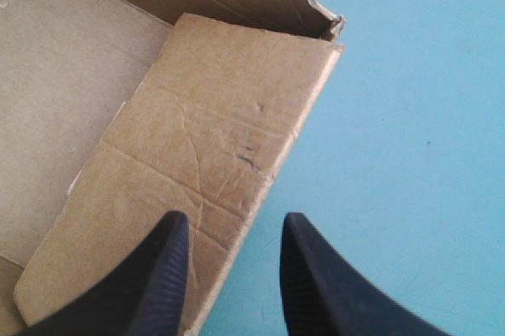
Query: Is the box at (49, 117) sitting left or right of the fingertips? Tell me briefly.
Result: Should be left.
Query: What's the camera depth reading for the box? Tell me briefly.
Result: 26.5 cm or so.
